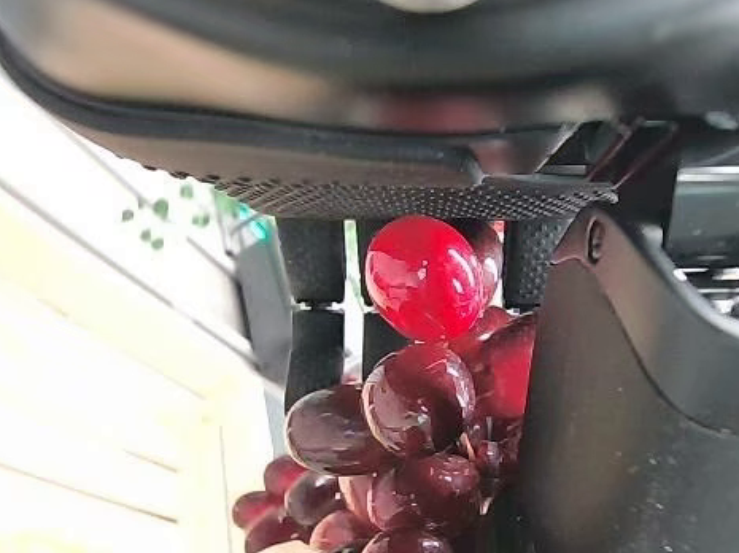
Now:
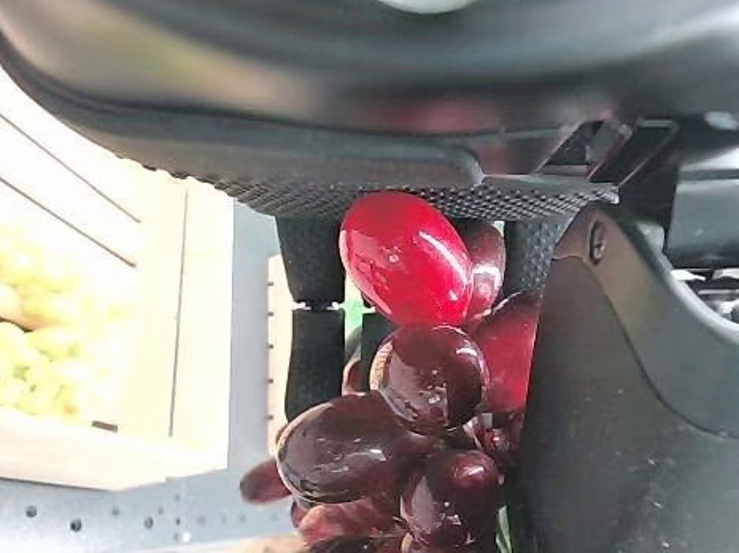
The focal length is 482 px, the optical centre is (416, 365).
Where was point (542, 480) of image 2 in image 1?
on the gripper
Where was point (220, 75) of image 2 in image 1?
on the gripper
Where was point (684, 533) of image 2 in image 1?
on the gripper
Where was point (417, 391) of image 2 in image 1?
moved
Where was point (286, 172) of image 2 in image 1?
on the gripper
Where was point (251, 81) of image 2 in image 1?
on the gripper
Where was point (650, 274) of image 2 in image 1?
on the gripper
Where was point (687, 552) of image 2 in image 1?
on the gripper
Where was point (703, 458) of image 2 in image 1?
on the gripper
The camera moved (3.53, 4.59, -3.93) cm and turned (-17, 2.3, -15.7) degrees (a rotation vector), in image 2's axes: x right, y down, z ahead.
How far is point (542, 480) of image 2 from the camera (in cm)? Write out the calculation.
Same point in image 1: it moves with the camera, so can't triangulate
Depth by eye: about 8.2 cm
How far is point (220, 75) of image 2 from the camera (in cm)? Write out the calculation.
Same point in image 1: it moves with the camera, so can't triangulate
Depth by eye: about 4.7 cm
